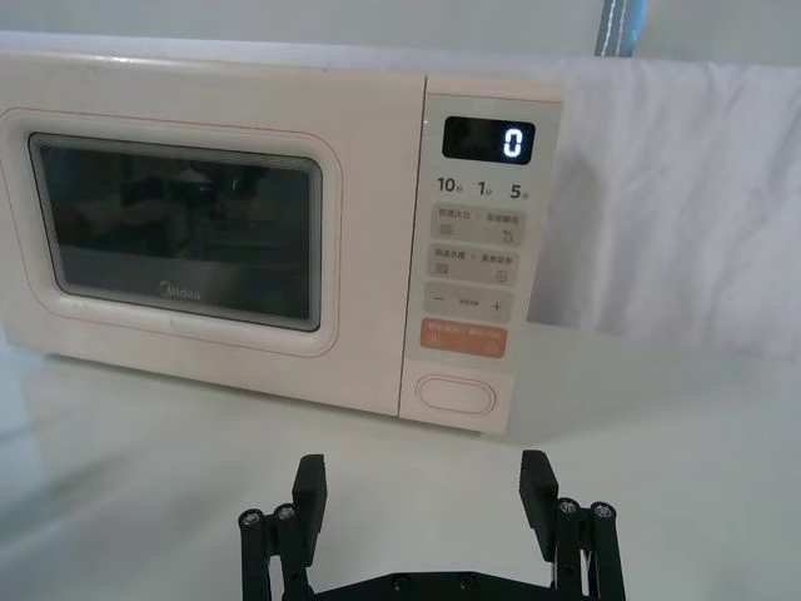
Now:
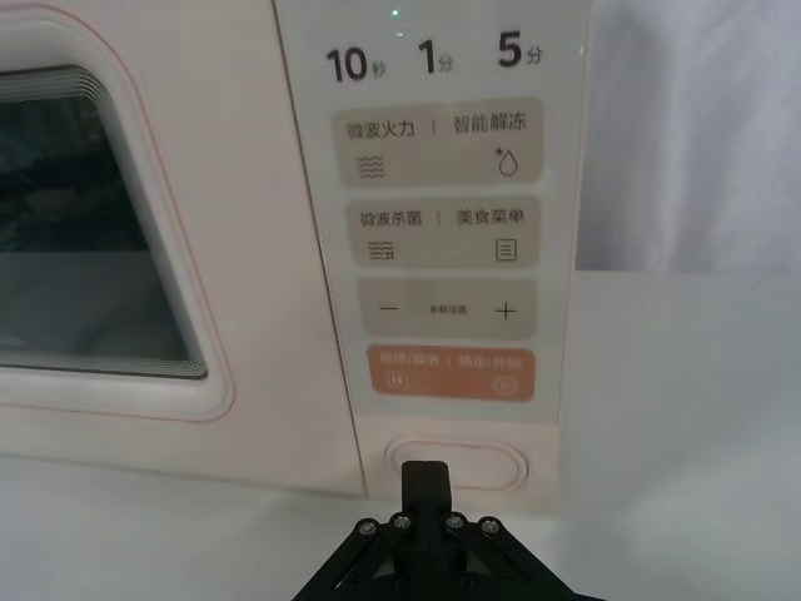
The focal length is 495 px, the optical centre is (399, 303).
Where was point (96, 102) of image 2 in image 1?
[311, 176]
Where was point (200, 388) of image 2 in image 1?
[311, 337]
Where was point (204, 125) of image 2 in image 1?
[370, 197]
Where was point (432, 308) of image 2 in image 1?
[461, 301]
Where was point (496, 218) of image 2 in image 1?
[499, 260]
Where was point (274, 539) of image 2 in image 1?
[337, 436]
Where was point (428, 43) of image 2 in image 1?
[483, 182]
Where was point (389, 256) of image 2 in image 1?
[445, 271]
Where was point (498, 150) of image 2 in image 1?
[504, 231]
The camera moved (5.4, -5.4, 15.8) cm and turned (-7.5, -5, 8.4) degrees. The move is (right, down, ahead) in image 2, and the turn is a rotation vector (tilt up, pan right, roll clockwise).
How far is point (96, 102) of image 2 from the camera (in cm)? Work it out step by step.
Same point in image 1: (311, 176)
Lens distortion: small
Without the rotation = (311, 176) rotated by (7.5, 5, -8.4) degrees = (329, 118)
Parallax in x = 329 - 96 = 233 px
Pixels from centre = 329 - 399 = -70 px
Depth = (focal length * move right - pixels from centre * move ahead) / parallax = (495 * 5.4 - (-70) * 15.8) / 233 = (2673 - (-1106)) / 233 = 3779 / 233 = 16.2 cm
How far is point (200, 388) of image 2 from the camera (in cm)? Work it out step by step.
Same point in image 1: (311, 337)
Lens distortion: small
Without the rotation = (311, 337) rotated by (7.5, 5, -8.4) degrees = (356, 281)
Parallax in x = 356 - 200 = 156 px
Pixels from centre = 356 - 399 = -43 px
Depth = (focal length * move right - pixels from centre * move ahead) / parallax = (495 * 5.4 - (-43) * 15.8) / 156 = (2673 - (-679.4)) / 156 = 3352.4 / 156 = 21.5 cm
